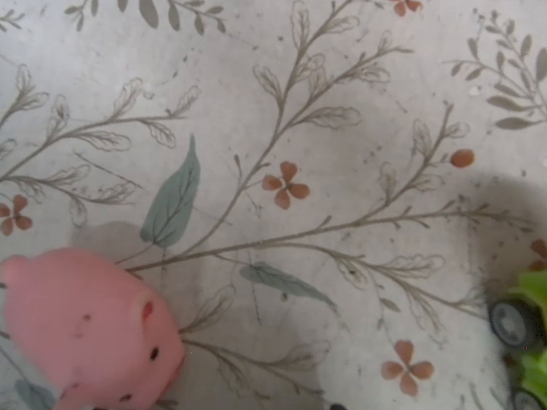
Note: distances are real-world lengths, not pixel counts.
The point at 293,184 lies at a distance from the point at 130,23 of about 3.0 inches.
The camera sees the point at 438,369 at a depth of 4.3 inches.
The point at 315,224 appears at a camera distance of 4.4 inches.
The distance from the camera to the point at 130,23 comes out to 4.6 inches.
